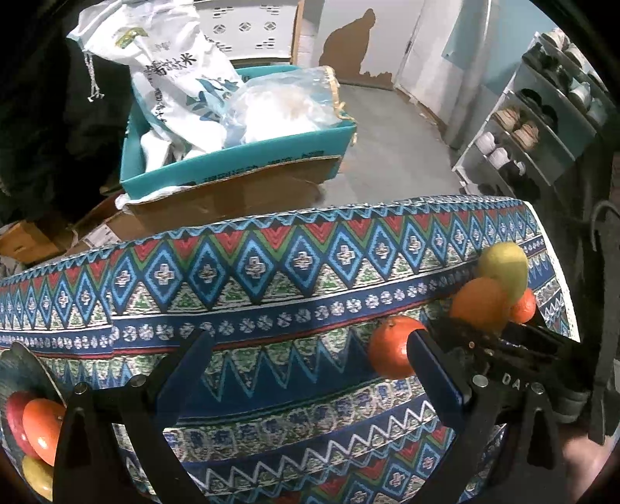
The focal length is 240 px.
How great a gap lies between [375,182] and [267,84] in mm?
602

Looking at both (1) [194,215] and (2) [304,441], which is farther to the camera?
(1) [194,215]

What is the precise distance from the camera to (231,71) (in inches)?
12.69

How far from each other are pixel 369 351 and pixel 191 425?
0.135 m

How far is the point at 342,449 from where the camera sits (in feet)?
0.448

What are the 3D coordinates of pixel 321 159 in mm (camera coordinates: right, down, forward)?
(20, -161, 352)

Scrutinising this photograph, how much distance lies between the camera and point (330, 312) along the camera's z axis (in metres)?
0.181

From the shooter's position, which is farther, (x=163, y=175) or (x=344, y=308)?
(x=163, y=175)

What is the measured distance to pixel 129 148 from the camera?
0.827 feet

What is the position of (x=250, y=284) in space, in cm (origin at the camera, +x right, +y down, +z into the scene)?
(-4.3, 1.7, 17.2)

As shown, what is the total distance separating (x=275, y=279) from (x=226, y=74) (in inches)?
15.74

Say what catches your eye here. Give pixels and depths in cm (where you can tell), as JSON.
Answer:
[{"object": "plate", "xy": [22, 360]}, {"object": "shoe rack", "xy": [534, 127]}, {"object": "yellow fruit", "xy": [37, 477]}, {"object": "teal box", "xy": [240, 159], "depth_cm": 28.4}, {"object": "red apple", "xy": [13, 415]}]

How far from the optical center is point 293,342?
0.548 ft

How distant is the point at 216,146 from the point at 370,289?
289mm

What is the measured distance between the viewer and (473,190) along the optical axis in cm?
83.4

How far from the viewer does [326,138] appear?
31.7 cm

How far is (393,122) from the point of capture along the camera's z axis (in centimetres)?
105.5

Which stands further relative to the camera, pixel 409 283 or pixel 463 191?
pixel 463 191
